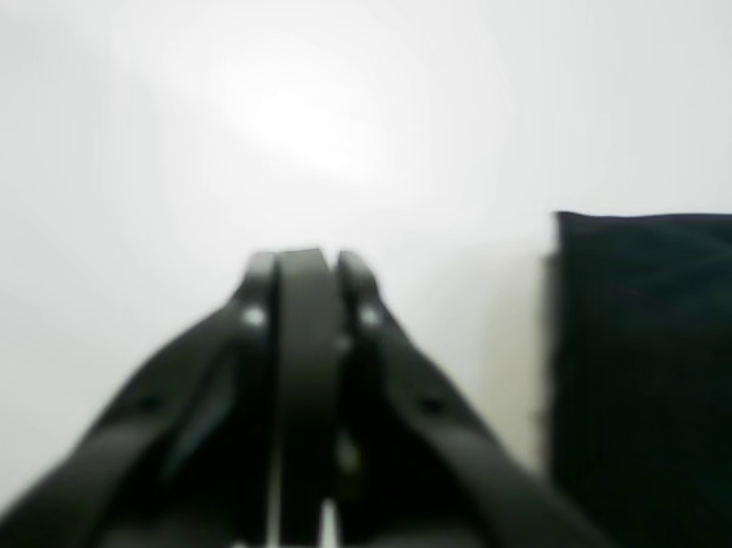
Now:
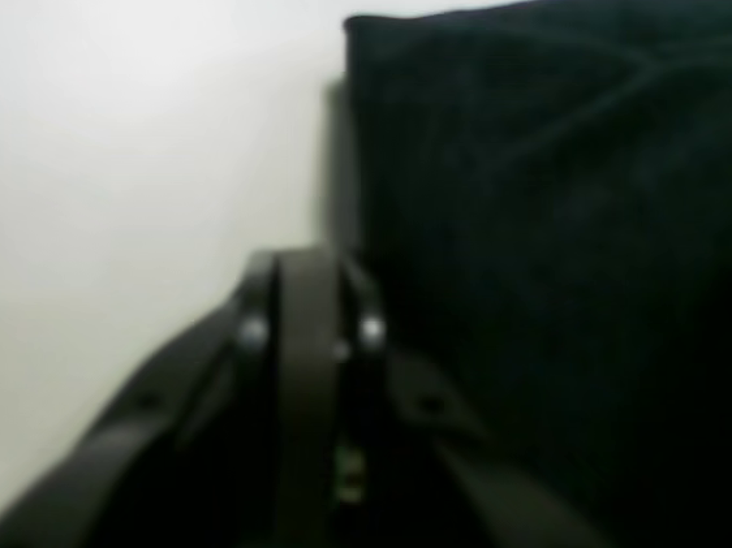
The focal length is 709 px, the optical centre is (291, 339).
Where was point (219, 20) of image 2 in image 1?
[406, 305]
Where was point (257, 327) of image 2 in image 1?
on the gripper
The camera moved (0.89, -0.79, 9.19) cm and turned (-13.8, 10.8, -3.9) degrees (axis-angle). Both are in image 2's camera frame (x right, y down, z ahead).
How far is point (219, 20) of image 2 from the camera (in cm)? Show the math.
Match in image 1: (406, 305)
Lens distortion: small
Without the rotation = (406, 305) rotated by (13.8, -10.8, 3.9) degrees = (281, 133)
Shift in y = 133 − 20 = 113 px
Pixels from centre = 133 − 339 = -206 px
Depth = (focal length × move down − pixels from centre × move ahead) ÷ shift = (709 × (-0.79) − (-206) × 9.19) ÷ 113 = (-560.11 − (-1893.14)) ÷ 113 = 1333.03 ÷ 113 = 11.8 cm
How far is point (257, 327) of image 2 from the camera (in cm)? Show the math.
Match in image 1: it moves with the camera, so can't triangulate
Estimated depth ≈ 9.9 cm
